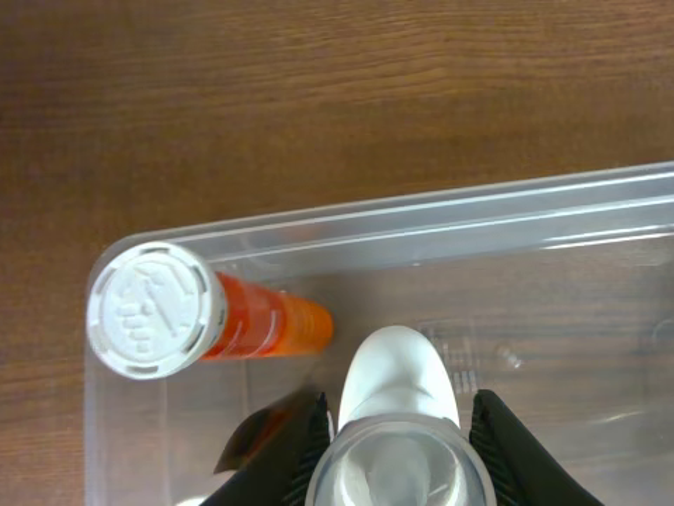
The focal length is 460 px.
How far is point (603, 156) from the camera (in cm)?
26.0
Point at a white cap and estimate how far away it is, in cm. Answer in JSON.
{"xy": [156, 308], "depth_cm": 11.2}
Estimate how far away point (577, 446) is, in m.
0.235
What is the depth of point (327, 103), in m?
0.274
